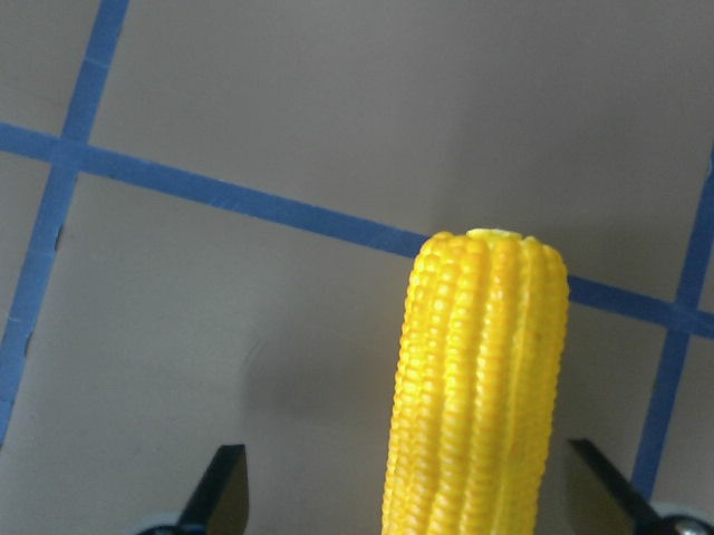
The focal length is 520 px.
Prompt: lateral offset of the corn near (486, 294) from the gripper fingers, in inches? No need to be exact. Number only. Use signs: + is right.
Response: 1

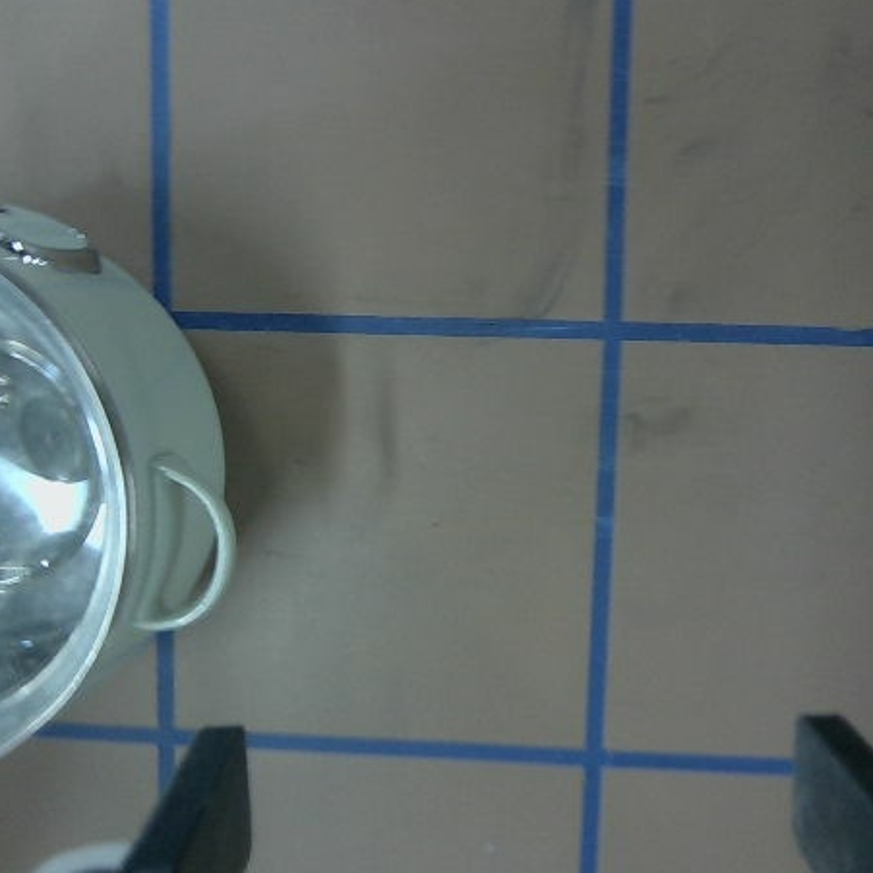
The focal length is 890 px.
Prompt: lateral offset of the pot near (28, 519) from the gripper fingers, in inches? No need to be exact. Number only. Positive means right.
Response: -9

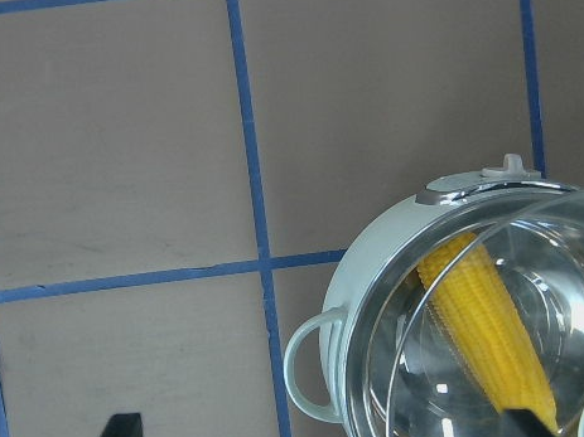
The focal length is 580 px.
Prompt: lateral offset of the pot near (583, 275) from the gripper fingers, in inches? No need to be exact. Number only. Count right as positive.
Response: 9

